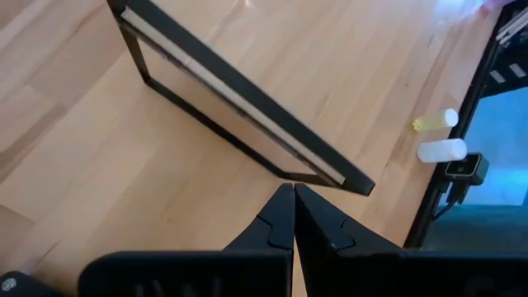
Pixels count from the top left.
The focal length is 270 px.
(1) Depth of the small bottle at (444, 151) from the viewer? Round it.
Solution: 40 cm
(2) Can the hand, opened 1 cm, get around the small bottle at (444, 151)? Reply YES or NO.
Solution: NO
